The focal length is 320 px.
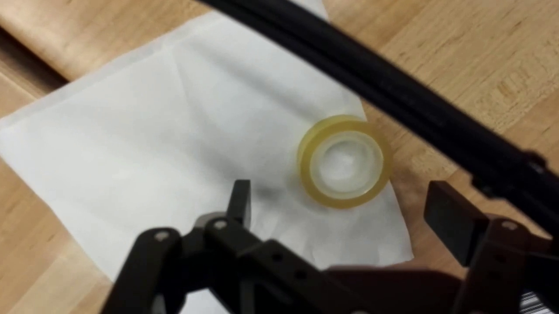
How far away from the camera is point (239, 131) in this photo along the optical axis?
0.161 metres

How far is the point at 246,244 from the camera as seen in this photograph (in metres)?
0.102

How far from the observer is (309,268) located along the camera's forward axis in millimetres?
85

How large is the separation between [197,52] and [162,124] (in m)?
0.039

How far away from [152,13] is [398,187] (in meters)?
0.151

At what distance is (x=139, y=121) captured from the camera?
156 mm

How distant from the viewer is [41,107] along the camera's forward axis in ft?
0.497

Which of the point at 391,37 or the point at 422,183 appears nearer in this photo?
the point at 391,37

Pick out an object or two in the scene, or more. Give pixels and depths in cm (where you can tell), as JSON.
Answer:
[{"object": "white napkin", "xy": [153, 139], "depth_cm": 15.9}, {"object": "blurred black cable", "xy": [362, 78]}]

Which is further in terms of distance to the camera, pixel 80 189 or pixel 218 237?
pixel 80 189

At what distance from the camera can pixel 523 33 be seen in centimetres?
15.5

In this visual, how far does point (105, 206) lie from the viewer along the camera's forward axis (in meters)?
0.170

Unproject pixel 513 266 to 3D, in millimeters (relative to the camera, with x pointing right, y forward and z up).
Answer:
(63, 87, -30)

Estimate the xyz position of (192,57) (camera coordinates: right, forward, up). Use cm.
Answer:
(-4.0, 14.8, 4.6)

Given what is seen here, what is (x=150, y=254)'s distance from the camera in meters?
0.096

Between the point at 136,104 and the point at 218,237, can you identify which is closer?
the point at 218,237

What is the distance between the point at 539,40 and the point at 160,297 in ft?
0.647

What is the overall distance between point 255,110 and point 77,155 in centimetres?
9.1
